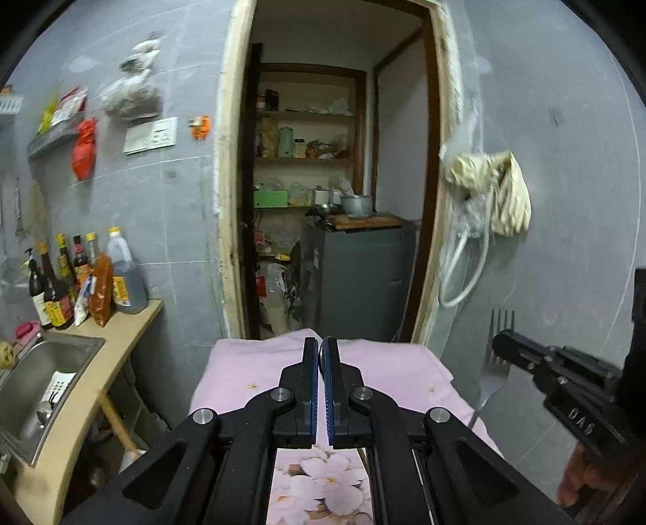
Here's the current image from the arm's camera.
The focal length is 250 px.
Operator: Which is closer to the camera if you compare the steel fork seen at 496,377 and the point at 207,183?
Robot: the steel fork seen at 496,377
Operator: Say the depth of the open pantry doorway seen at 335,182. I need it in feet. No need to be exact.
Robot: 6 ft
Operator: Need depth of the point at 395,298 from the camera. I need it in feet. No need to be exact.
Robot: 4 ft
